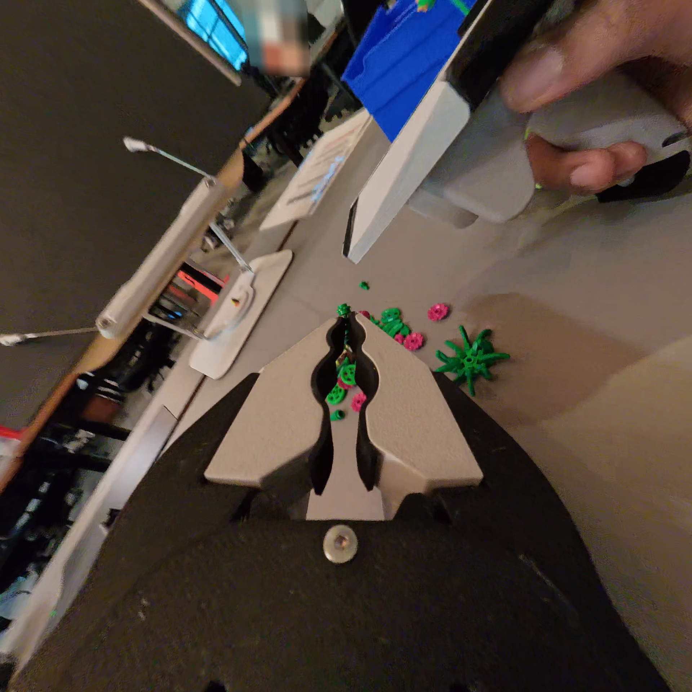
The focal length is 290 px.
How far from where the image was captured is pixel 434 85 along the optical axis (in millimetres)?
96

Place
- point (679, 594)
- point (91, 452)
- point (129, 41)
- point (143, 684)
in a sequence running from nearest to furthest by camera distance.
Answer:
point (143, 684)
point (679, 594)
point (129, 41)
point (91, 452)

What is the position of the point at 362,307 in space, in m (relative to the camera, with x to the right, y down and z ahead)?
(0.016, -0.037, 0.278)

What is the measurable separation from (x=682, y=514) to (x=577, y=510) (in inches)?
1.19

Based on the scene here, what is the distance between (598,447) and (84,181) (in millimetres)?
473

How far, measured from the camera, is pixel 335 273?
342mm

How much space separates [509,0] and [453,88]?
0.022 metres

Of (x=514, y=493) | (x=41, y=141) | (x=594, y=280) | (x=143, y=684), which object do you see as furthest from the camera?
(x=41, y=141)

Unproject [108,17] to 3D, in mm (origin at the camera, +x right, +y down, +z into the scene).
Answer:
(-250, -345, 305)

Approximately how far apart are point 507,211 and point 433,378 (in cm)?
8.1

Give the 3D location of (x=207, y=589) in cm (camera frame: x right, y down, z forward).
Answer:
(-2.1, 3.8, 4.5)

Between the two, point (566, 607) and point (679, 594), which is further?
point (679, 594)

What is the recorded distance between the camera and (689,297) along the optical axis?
13.1 centimetres

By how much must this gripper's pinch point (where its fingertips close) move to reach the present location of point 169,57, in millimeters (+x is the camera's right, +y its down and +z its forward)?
(-197, -307, 171)

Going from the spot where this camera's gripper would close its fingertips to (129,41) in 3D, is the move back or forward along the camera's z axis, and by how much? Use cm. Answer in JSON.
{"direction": "forward", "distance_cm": 15.9}

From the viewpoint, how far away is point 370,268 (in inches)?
11.83

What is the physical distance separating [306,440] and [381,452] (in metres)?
0.019

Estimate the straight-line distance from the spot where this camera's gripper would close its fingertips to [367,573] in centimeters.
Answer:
11.8

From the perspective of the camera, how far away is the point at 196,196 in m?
0.324

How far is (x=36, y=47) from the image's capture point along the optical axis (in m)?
0.287

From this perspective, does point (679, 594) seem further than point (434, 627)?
Yes

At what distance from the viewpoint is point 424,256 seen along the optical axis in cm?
25.7

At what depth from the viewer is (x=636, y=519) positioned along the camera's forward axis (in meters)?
0.109

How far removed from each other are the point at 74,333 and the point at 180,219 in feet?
0.536

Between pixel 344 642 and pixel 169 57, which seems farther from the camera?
pixel 169 57

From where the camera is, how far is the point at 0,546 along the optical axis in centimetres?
122.7

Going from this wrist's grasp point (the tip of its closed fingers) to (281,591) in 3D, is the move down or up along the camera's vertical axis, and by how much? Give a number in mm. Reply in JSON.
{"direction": "down", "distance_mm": 52}
